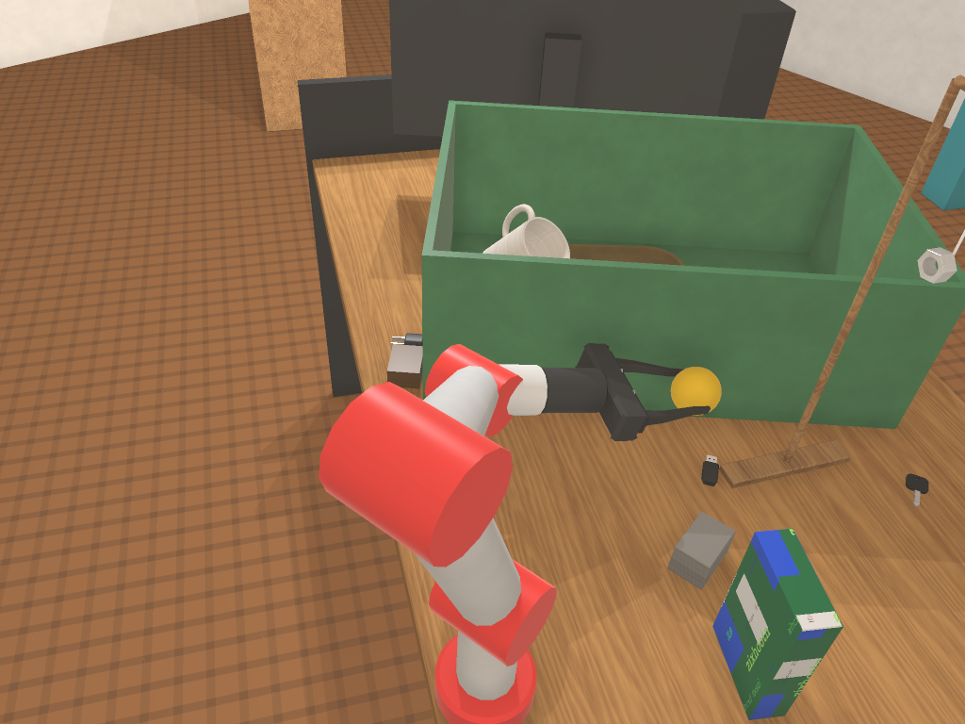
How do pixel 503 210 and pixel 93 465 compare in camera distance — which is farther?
pixel 93 465

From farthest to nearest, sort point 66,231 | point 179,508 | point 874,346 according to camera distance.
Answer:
point 66,231
point 179,508
point 874,346

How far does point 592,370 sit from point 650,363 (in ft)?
0.42

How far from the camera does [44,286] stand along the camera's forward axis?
213.1 centimetres

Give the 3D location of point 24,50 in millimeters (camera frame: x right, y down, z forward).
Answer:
(-1828, -1242, 3178)

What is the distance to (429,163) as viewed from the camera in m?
1.47

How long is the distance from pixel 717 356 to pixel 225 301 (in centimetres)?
152.5

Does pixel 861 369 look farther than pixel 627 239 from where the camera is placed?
No

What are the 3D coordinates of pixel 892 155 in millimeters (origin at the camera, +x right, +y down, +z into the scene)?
(1510, -761, 2934)

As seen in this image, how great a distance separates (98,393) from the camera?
1841mm

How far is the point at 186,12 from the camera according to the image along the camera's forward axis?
354.3 centimetres

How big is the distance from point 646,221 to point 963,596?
2.251 ft

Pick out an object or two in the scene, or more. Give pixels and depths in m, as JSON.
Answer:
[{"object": "nut", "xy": [943, 265], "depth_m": 0.667}, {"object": "block", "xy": [405, 366], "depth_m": 1.016}]

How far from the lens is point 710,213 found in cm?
125.6

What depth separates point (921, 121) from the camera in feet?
10.39

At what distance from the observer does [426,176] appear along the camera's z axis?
1.44m

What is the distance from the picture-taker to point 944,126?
313.8cm

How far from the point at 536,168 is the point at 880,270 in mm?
503
